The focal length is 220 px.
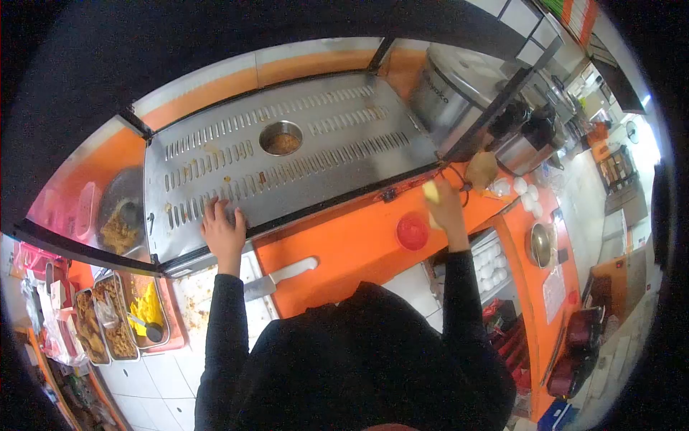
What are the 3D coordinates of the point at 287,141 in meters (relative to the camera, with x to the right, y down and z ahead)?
(-0.114, -0.193, 0.556)

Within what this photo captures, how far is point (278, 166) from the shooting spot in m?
0.533

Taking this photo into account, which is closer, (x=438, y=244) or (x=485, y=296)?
(x=438, y=244)

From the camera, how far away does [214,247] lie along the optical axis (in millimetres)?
410

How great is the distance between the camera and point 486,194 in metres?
0.720

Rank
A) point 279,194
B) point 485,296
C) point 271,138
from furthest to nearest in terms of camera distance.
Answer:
1. point 485,296
2. point 271,138
3. point 279,194

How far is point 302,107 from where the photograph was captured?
609mm

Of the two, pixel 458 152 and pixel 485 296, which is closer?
pixel 458 152

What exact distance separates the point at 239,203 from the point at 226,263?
15.4cm

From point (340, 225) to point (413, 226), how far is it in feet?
0.708

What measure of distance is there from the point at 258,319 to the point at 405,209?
557 mm

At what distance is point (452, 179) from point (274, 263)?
68.9cm

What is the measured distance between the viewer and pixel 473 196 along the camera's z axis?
72.6 centimetres

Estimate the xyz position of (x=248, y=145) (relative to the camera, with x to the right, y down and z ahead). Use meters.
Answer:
(-0.222, -0.185, 0.547)

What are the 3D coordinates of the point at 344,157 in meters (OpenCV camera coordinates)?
(0.036, -0.147, 0.561)

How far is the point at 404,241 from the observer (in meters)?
0.610

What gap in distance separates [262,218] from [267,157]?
0.161m

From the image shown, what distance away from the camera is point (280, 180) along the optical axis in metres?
0.521

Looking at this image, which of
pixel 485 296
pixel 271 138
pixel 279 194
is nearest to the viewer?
pixel 279 194

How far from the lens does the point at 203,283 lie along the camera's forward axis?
534 millimetres

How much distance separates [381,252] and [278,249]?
0.958ft

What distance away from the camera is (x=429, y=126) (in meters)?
0.648

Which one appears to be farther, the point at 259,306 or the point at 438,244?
the point at 438,244
